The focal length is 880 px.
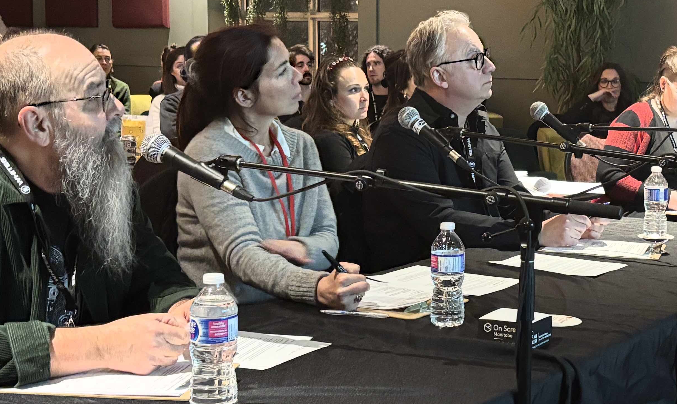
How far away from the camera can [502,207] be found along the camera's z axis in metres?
3.10

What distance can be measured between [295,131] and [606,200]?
7.11ft

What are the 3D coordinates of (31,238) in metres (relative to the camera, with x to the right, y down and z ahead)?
(-0.56, 0.07, 1.60)

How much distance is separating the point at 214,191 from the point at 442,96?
97cm

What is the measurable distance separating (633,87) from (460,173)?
4.56 meters

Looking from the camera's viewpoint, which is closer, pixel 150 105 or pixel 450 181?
pixel 450 181

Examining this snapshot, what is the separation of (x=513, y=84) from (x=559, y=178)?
76.3 inches

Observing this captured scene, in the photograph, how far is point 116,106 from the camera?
1774mm

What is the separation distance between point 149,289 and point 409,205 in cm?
103

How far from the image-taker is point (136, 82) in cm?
1002

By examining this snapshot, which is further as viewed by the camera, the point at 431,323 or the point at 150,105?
the point at 150,105

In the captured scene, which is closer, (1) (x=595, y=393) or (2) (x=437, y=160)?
(1) (x=595, y=393)

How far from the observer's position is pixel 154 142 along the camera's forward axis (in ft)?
4.98

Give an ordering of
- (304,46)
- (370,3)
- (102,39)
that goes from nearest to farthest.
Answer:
(304,46) → (370,3) → (102,39)

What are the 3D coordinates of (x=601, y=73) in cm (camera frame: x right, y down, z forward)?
(190, -93, 638)

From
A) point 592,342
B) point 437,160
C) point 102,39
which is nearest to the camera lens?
point 592,342

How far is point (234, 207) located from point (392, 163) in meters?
0.64

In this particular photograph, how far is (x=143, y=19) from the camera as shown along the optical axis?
9.86 m

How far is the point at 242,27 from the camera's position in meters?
2.49

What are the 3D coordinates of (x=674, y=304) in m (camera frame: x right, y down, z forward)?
(0.76, 0.23, 2.00)

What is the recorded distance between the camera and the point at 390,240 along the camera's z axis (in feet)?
9.11

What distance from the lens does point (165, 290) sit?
1.84m

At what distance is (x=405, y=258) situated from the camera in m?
2.76
